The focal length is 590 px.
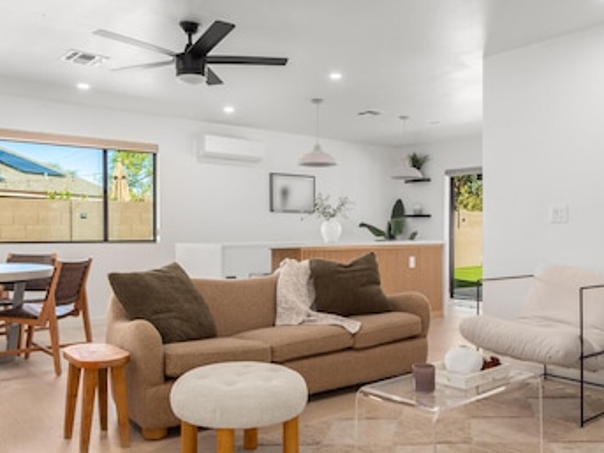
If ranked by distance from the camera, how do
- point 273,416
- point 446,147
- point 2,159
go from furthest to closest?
point 446,147, point 2,159, point 273,416

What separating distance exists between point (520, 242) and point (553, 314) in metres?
0.79

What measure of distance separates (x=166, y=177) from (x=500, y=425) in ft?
16.5

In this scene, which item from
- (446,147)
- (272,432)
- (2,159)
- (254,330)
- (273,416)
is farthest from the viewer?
(446,147)

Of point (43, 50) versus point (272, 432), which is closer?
point (272, 432)

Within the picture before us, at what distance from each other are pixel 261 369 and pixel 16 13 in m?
2.84

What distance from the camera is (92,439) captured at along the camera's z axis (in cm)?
294

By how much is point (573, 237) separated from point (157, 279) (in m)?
2.84

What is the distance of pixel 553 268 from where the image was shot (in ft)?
13.0

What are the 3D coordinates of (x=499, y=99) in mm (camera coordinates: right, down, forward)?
(1541, -984, 4581)

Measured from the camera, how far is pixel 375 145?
9220 millimetres

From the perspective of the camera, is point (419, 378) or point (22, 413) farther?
point (22, 413)

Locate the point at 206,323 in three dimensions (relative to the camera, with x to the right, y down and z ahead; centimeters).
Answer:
(-54, 56, 335)

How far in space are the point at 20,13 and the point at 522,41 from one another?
3.44 m

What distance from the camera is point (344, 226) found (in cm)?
892

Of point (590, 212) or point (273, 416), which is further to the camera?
point (590, 212)

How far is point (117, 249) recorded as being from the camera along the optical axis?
22.0ft

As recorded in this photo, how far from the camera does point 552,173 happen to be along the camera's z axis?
13.8ft

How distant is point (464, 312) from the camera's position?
7.88m

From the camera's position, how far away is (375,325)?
3807mm

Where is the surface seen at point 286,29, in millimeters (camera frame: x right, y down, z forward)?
(-109, -1366, 4131)

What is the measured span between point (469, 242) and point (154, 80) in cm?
549

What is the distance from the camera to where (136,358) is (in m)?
2.88
